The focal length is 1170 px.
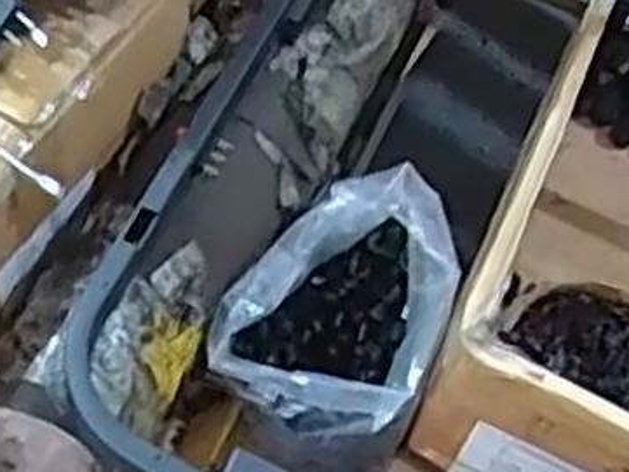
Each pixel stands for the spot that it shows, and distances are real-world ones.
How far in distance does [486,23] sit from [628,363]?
0.410m

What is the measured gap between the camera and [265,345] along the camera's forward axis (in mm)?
844

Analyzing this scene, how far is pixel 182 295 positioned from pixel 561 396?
240 mm

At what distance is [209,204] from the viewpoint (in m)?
0.771

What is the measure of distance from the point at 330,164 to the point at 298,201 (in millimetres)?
37

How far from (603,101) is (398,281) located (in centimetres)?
32.9

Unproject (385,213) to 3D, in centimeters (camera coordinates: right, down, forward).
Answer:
(4.8, -1.6, 80.3)

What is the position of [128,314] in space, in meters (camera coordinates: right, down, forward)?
(-0.113, 0.047, 0.705)

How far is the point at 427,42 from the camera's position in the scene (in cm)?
117.4

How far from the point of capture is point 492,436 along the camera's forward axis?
2.643ft

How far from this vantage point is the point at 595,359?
0.865 metres

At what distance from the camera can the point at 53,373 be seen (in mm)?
677

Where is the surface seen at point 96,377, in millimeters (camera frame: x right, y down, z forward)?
(-128, 81, 685)

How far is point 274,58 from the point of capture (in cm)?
80.2

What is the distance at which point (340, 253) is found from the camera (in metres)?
0.827

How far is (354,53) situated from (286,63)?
6.3 cm

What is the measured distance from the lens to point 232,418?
2.983 feet
